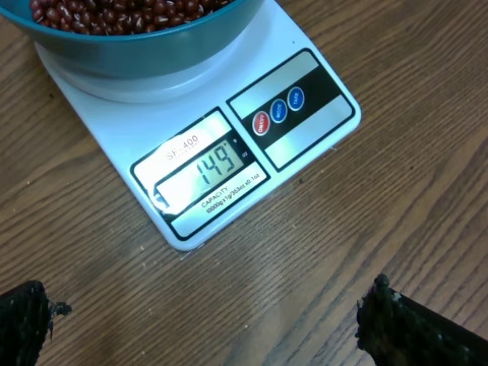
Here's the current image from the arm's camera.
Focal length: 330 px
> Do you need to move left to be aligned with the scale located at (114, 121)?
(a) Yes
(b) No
(a)
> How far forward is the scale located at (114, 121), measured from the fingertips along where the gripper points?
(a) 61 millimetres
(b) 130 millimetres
(b)
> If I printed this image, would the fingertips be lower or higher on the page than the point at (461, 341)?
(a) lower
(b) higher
(b)
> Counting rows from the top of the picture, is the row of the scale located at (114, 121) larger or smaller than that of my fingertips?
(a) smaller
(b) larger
(a)
